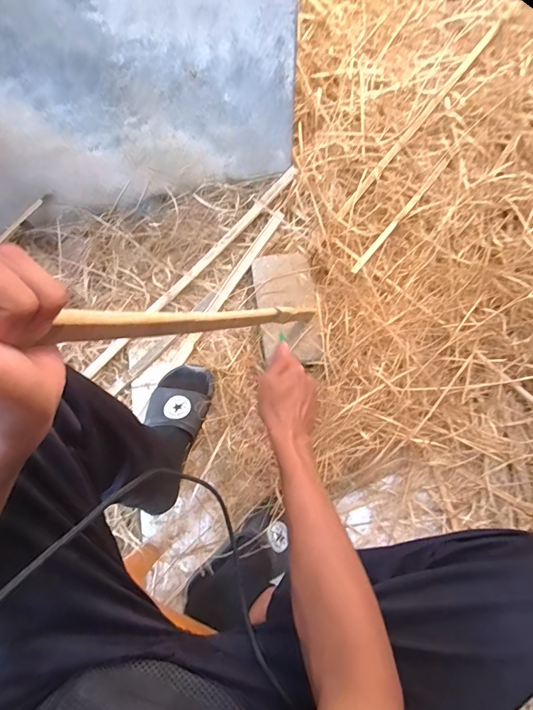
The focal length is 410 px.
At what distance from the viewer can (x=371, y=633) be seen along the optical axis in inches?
12.60

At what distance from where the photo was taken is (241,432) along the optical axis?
712mm

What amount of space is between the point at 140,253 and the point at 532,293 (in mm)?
741

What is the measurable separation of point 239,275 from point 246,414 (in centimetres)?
27.4

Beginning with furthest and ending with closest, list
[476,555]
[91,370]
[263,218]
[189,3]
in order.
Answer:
[263,218], [91,370], [189,3], [476,555]

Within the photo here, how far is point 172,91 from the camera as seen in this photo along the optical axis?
0.636 m

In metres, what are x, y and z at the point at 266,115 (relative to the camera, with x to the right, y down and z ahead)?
(0.001, -0.413, 0.714)

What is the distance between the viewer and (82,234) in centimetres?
85.4

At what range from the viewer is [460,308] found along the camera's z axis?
2.517 ft

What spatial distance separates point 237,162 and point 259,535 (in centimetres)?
67.3

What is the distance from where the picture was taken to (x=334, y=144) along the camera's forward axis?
2.766 ft

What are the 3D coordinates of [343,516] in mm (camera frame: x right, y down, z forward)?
(135, 283, 723)

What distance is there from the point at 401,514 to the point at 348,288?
40.6 centimetres

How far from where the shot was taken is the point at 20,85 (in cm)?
58.6

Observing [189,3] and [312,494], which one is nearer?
[312,494]

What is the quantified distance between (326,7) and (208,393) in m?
1.026

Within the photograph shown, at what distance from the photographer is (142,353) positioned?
802mm

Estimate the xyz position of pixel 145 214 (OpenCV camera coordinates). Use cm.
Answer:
(-24.8, -28.9, 84.9)

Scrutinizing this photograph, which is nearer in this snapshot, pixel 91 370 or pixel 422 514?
pixel 422 514

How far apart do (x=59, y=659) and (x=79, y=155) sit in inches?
28.63

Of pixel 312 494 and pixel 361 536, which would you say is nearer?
pixel 312 494

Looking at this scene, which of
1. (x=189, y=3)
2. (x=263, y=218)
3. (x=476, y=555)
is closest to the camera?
(x=476, y=555)

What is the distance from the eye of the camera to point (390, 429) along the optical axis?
0.667m
